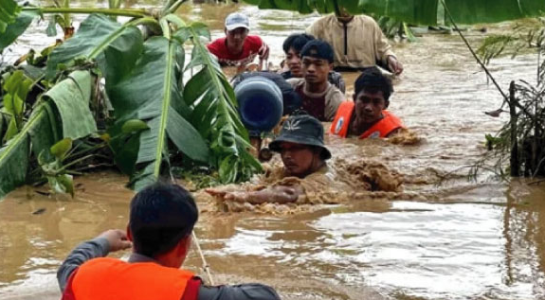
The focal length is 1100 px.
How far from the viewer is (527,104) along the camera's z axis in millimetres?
7879

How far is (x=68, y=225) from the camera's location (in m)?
6.96

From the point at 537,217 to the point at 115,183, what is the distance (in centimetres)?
306

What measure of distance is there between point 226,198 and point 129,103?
1.19 metres

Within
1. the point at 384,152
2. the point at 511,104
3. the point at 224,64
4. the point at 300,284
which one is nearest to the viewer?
the point at 300,284

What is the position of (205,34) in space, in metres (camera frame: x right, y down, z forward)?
(-0.54, -0.92, 8.77)

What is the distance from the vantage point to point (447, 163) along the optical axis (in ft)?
29.6

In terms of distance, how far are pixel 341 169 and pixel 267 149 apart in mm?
973

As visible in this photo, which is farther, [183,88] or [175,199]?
[183,88]

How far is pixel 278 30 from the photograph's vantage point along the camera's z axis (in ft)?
58.2

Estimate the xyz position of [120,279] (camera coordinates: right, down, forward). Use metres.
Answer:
(-0.52, 0.44, 3.77)

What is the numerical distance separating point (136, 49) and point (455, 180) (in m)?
2.60

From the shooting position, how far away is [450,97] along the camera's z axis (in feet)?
39.3

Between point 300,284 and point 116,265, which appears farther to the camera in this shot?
point 300,284

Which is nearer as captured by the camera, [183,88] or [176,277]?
[176,277]

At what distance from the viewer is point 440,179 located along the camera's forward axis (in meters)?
8.30

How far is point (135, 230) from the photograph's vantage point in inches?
154

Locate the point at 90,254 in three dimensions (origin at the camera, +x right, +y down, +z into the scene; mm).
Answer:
(-720, 412, 4362)

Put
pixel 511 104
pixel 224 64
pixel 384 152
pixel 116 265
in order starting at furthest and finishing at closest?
pixel 224 64 > pixel 384 152 > pixel 511 104 > pixel 116 265

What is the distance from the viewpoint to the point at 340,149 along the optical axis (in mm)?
9384

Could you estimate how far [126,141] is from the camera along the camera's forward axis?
7971 mm

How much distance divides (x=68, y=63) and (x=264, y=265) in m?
2.87

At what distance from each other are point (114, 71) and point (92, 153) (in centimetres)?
69
